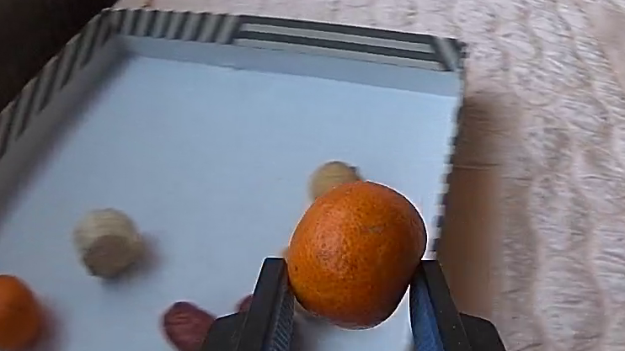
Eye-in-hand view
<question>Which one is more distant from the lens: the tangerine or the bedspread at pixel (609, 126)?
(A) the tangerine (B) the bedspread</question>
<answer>(B)</answer>
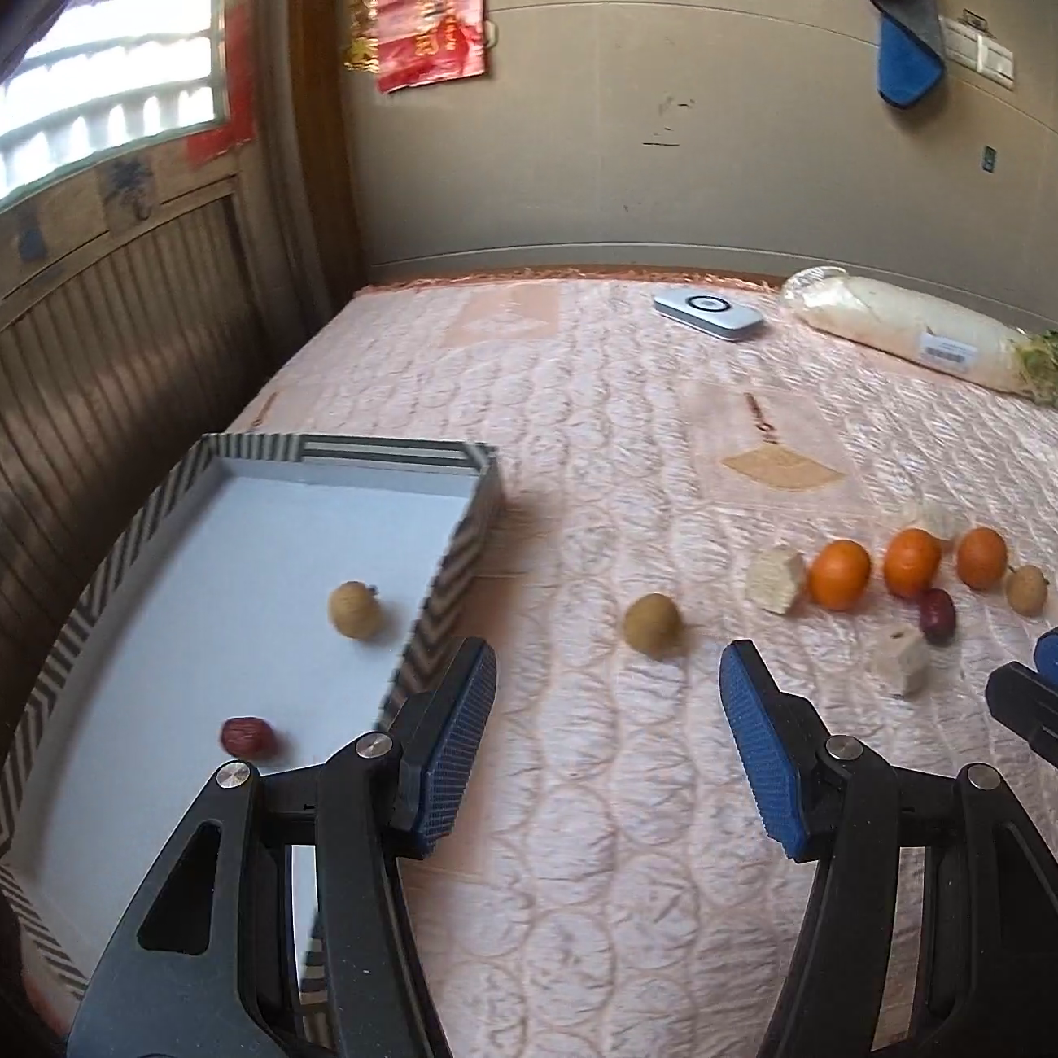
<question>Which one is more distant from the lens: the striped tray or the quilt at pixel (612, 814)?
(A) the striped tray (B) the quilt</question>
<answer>(A)</answer>
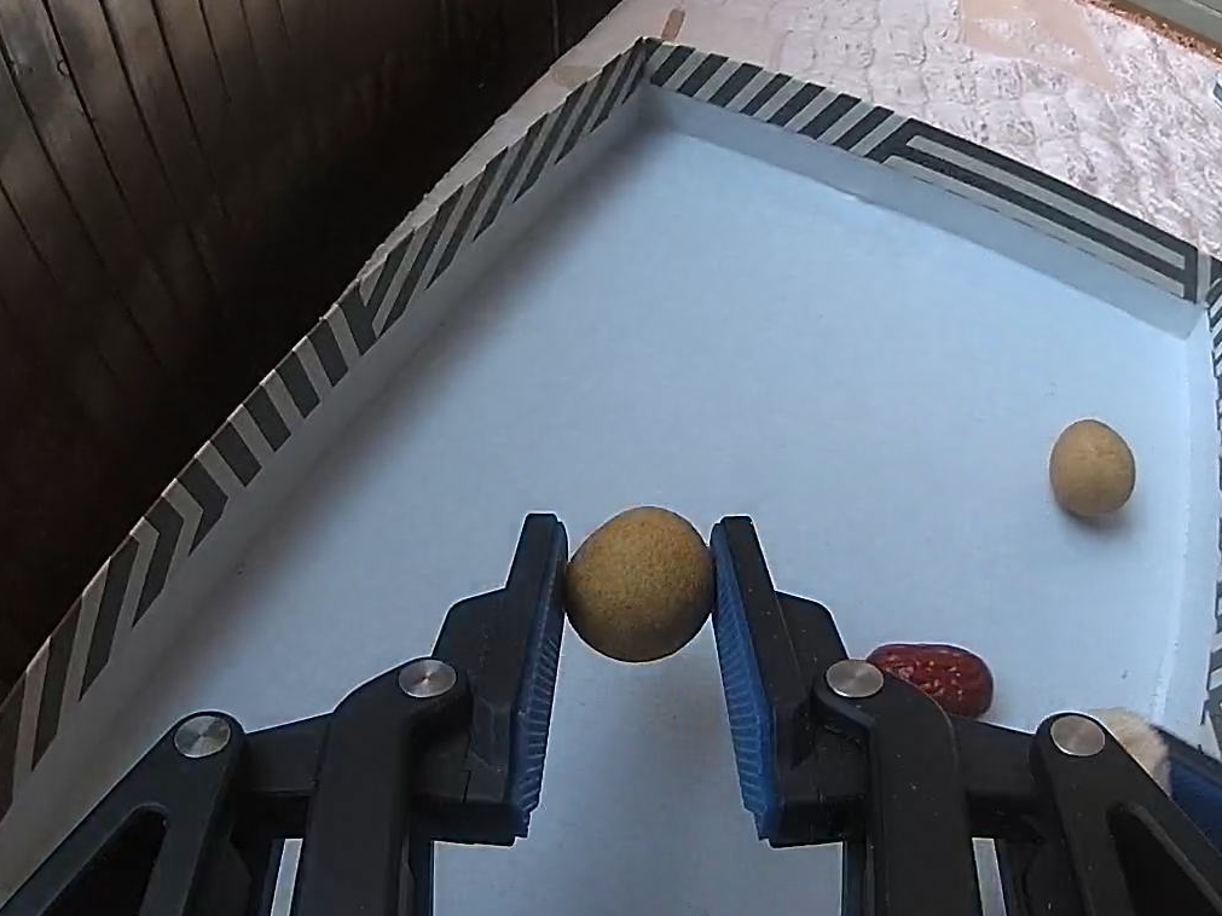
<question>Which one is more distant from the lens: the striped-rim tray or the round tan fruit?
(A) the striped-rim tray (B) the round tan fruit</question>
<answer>(A)</answer>
